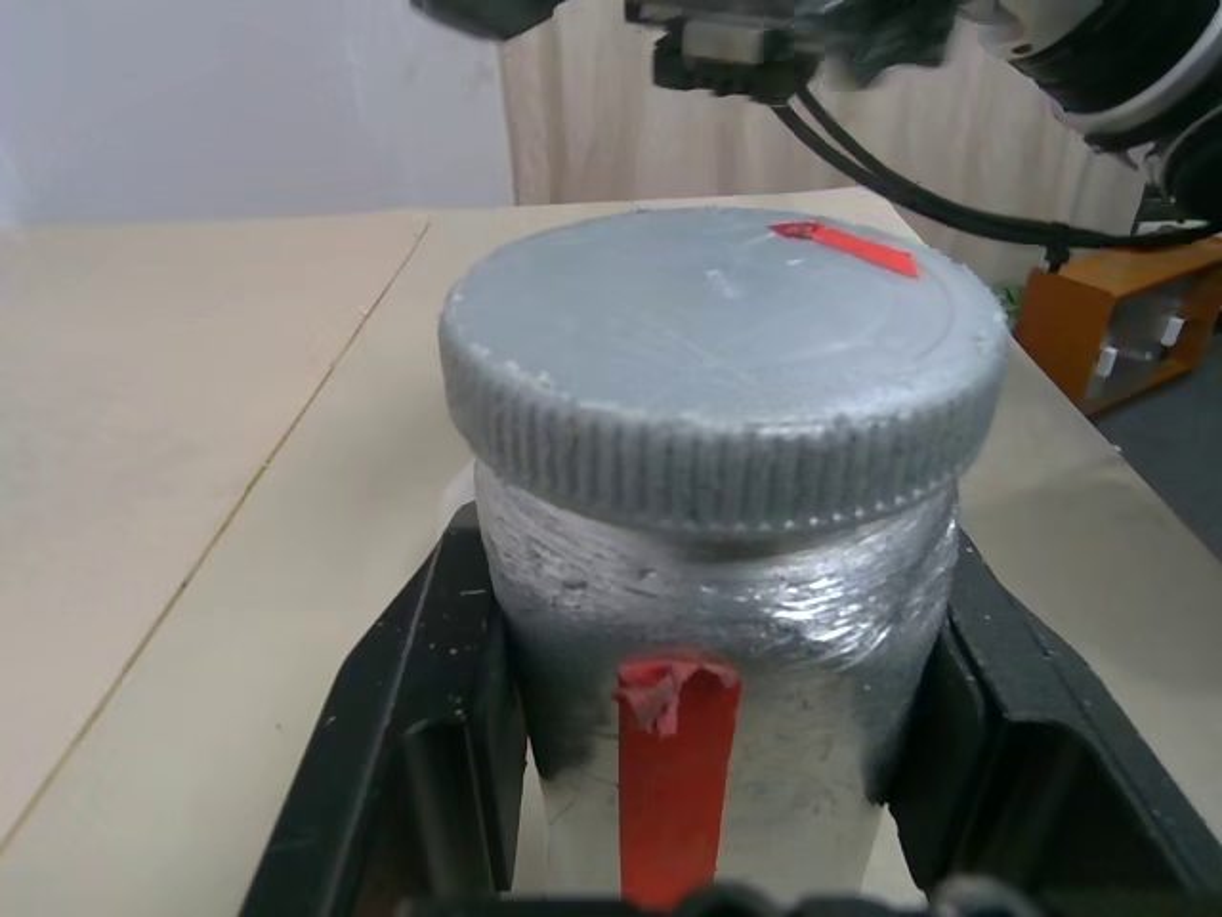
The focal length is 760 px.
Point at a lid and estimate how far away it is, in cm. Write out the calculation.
Location: (673, 371)
Opposite edges: (443, 370), (1001, 370)
Span in the image = 1001 − 443 = 558 px
Actual span ≈ 4.3 cm
Depth = focal length × actual span / span in the image = 760 × 4.3 / 558 = 5.9 cm
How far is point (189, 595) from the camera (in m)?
0.255
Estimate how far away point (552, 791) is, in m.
0.078
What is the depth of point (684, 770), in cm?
6.4
